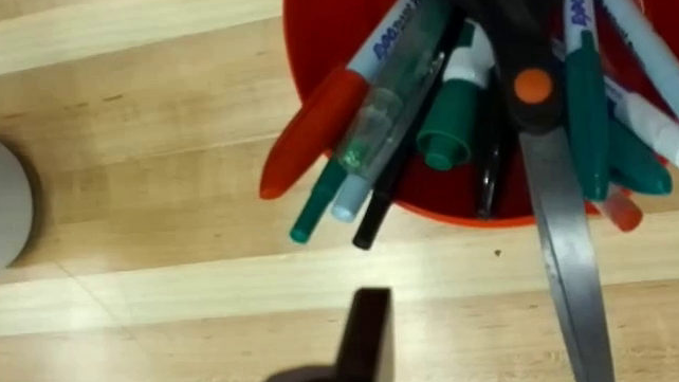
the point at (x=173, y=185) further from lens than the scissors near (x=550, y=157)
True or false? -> true
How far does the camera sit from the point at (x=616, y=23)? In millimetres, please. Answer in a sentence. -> From the viewpoint of this photo, the point at (x=616, y=23) is 233 mm away.
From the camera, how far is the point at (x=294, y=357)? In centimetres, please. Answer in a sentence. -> Along the camera's viewing axis, the point at (x=294, y=357) is 36.2 cm out.
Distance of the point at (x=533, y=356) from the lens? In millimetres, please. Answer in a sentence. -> Measured from the camera, the point at (x=533, y=356) is 312 mm away.
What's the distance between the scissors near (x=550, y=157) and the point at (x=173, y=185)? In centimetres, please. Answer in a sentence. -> distance from the scissors near (x=550, y=157) to the point at (x=173, y=185) is roughly 21.6 cm
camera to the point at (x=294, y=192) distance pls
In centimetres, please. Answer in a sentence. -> The range from the camera to the point at (x=294, y=192) is 35.7 cm.
